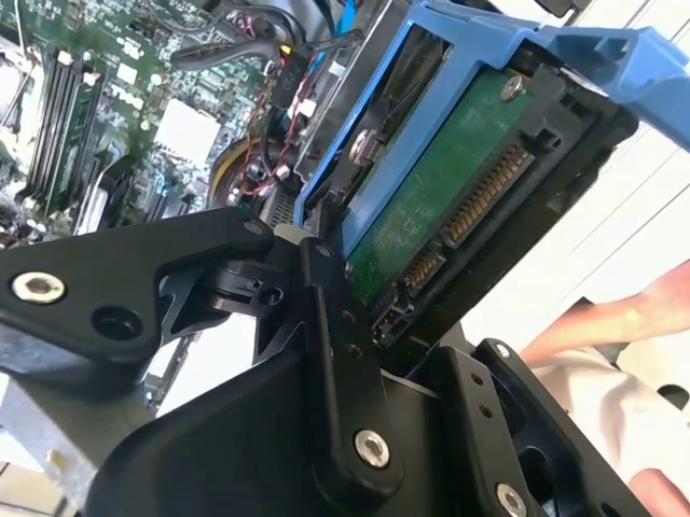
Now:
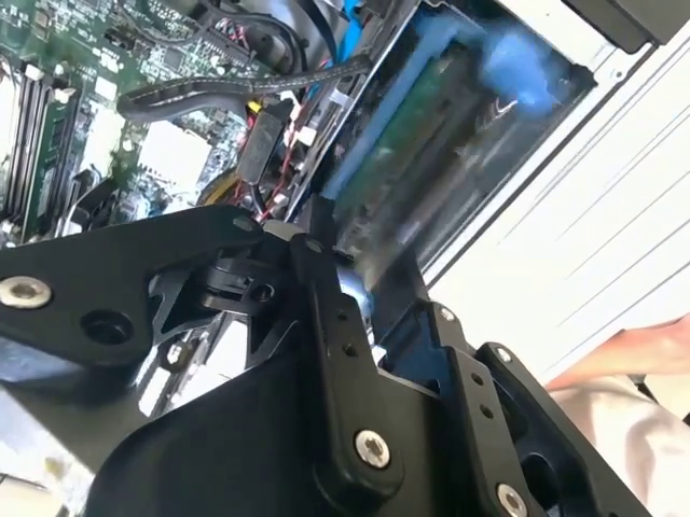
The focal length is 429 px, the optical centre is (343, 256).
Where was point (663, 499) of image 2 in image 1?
[633, 454]
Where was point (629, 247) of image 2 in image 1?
[588, 211]
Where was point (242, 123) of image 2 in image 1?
[248, 103]
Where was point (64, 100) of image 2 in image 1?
[91, 83]
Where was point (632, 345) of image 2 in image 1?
[598, 317]
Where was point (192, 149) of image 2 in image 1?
[203, 128]
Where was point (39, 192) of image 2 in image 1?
[63, 168]
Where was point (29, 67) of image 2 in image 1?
[62, 53]
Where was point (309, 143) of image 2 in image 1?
[310, 115]
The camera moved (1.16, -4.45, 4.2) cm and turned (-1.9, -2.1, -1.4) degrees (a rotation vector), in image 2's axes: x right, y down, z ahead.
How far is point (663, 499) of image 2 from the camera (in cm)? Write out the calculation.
In image 1: (633, 454)
Lens distortion: small
With the camera's turn undone = (633, 454) rotated by (1.9, 2.1, 1.4) degrees = (647, 449)
Disparity in y = 449 - 499 = -50 px
Pixels from centre = 449 - 256 = 193 px
Depth = (focal length * move down - pixels from centre * move ahead) / disparity = (429 * (-4.45) - 193 * 4.2) / (-50) = (-1909.05 - 810.6) / (-50) = -2719.65 / (-50) = 54.4 cm
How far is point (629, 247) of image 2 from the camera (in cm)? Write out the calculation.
In image 1: (588, 211)
Lens distortion: small
With the camera's turn undone = (588, 211) rotated by (1.9, 2.1, 1.4) degrees = (612, 202)
Disparity in y = 202 - 247 = -45 px
Pixels from centre = 202 - 256 = -54 px
Depth = (focal length * move down - pixels from centre * move ahead) / disparity = (429 * (-4.45) - (-54) * 4.2) / (-45) = (-1909.05 - (-226.8)) / (-45) = -1682.25 / (-45) = 37.4 cm
